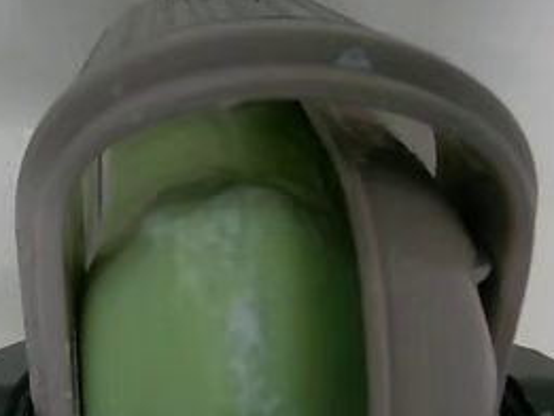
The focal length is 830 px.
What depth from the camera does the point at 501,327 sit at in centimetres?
7.8

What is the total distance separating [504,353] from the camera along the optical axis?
0.076 meters

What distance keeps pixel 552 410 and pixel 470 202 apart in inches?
0.77

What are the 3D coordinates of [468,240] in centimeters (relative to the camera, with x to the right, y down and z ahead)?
(1.4, 0.3, 6.6)

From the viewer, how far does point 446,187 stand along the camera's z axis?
0.078m

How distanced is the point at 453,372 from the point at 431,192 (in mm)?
14

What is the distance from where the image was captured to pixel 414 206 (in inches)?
2.49

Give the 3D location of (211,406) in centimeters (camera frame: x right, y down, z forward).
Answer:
(-0.5, 1.5, 6.1)

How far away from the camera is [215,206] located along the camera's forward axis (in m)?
0.062

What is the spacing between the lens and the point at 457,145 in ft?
0.239

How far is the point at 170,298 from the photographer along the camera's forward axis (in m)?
0.062

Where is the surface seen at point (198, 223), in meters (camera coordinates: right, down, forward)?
(-0.006, 0.001, 0.062)

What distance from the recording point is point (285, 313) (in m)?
0.060

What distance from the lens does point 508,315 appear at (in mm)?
78
